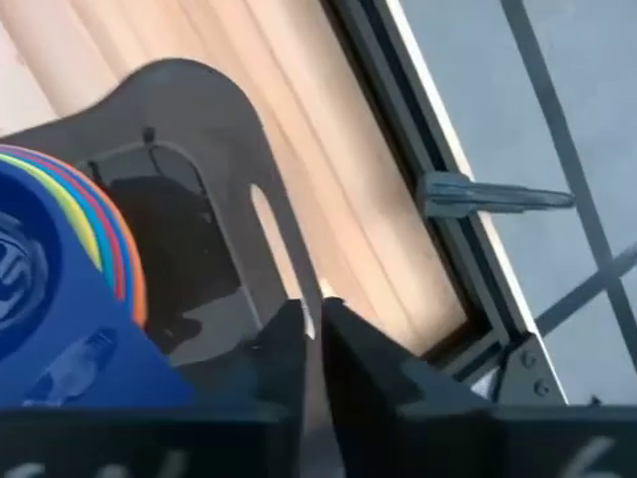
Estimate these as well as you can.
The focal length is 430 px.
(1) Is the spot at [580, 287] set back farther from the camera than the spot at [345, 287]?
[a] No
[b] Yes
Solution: b
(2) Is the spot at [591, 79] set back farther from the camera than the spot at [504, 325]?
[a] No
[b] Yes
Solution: b
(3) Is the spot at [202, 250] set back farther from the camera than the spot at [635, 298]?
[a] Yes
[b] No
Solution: b
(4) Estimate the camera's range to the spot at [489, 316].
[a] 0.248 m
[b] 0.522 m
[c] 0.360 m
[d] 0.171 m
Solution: a
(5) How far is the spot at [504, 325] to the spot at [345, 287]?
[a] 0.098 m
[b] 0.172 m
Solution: a
